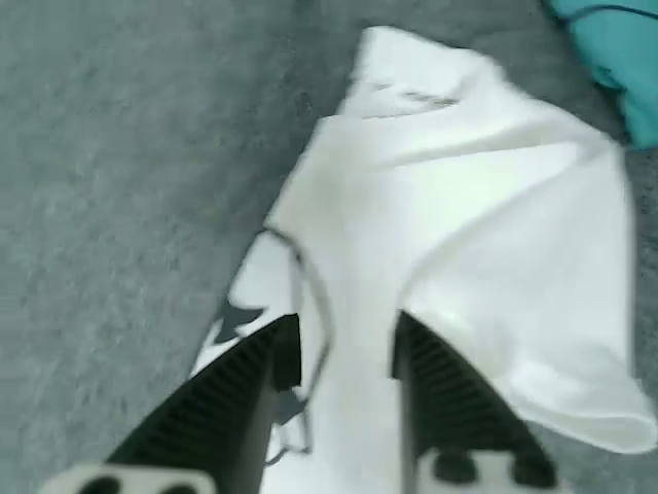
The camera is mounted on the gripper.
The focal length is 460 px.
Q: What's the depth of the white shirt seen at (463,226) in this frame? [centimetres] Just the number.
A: 19.6
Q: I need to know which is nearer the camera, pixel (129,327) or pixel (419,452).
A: pixel (419,452)
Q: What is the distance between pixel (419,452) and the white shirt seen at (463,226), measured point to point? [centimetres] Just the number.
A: 13.1
